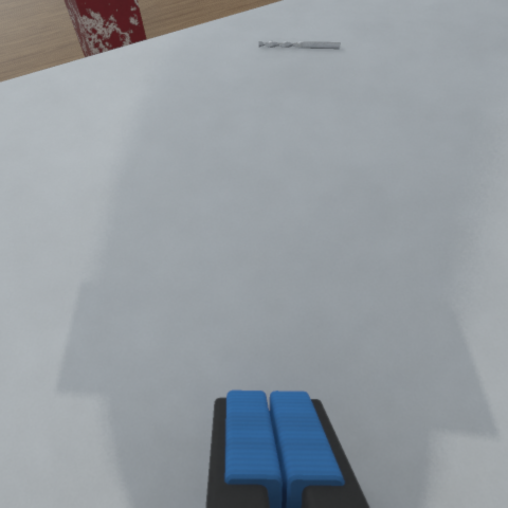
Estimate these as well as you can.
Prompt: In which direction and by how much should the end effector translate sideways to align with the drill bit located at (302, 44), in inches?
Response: Right by 1.5 inches

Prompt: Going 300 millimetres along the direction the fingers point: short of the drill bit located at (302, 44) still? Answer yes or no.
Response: No

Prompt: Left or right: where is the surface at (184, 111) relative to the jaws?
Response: Left

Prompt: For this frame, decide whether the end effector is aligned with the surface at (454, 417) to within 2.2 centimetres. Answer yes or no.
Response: No

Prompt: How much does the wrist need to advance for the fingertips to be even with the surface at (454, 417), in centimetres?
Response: 0.6 centimetres

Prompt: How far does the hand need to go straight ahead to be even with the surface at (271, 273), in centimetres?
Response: 4.6 centimetres

